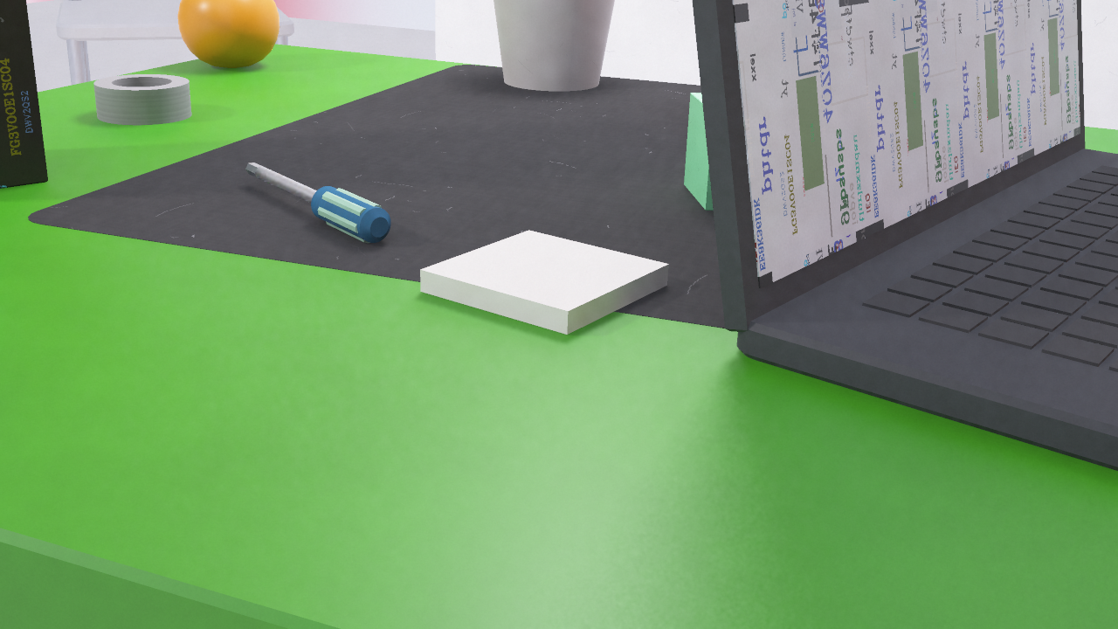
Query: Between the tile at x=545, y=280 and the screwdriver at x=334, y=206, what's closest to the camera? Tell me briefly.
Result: Closer: the tile
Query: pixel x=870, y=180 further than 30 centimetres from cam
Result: yes
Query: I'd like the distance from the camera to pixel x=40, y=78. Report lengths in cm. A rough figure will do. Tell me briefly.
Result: Maybe 420 centimetres.
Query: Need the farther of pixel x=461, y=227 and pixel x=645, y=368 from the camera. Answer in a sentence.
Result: Pixel x=461, y=227 is more distant.
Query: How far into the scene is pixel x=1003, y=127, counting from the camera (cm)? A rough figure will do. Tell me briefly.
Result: About 53 centimetres from the camera.
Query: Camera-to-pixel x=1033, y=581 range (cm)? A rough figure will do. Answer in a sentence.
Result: It's roughly 26 centimetres from the lens.
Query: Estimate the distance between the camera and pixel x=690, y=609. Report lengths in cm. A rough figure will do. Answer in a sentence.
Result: It's about 25 centimetres away.
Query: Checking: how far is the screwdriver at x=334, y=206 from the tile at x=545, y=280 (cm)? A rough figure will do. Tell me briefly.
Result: Roughly 11 centimetres.
